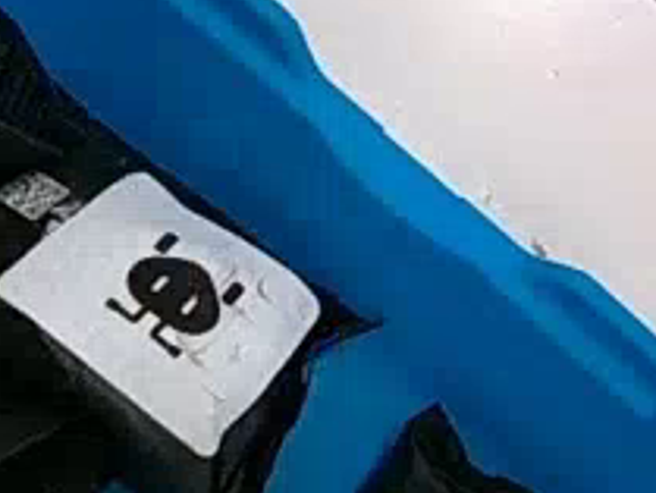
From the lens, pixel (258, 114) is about 18 cm away.
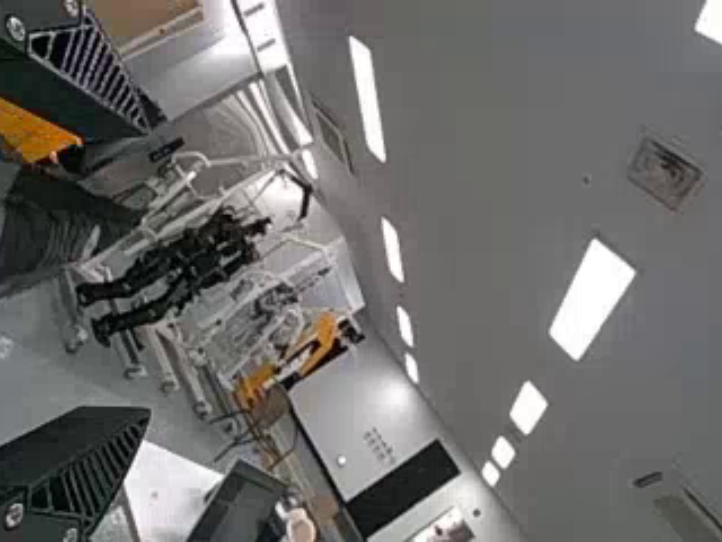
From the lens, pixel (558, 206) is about 286 cm away.
